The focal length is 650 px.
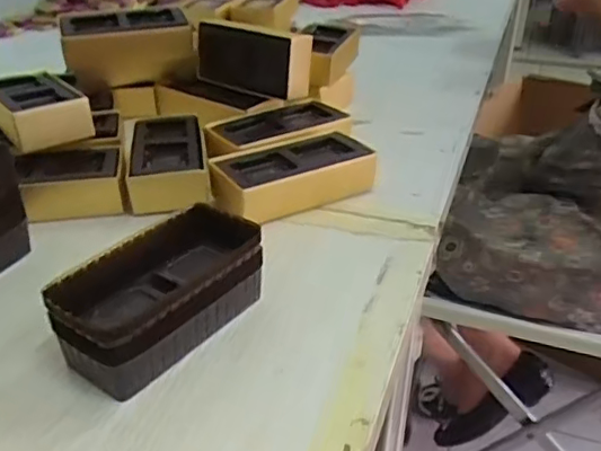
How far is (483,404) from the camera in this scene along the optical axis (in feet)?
3.535

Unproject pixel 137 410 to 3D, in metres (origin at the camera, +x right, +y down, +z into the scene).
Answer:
(-0.082, 0.093, 0.323)

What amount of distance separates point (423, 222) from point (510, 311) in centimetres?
43.2

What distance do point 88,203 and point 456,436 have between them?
83.7 cm

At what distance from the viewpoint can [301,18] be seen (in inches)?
36.45

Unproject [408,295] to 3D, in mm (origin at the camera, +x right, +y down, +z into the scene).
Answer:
(65, 42, 391)

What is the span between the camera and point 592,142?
863mm

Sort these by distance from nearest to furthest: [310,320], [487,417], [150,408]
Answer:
[150,408] → [310,320] → [487,417]

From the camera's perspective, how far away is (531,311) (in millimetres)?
828

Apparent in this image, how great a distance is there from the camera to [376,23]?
91.9 cm

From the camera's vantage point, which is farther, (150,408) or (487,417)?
(487,417)

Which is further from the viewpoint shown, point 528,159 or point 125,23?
point 528,159

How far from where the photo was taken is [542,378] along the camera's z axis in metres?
1.066

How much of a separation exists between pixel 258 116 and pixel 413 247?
196mm

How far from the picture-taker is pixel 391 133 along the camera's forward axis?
23.90 inches

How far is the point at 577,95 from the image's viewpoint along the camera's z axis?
61.44 inches

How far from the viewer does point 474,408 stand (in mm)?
1086

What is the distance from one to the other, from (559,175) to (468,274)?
19.3cm

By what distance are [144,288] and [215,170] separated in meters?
0.141

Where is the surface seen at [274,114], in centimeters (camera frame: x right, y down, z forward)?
(-2.2, -9.5, 55.4)

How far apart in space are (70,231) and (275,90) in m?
0.238

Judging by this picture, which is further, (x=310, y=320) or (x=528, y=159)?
(x=528, y=159)

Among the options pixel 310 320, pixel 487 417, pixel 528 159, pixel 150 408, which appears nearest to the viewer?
pixel 150 408
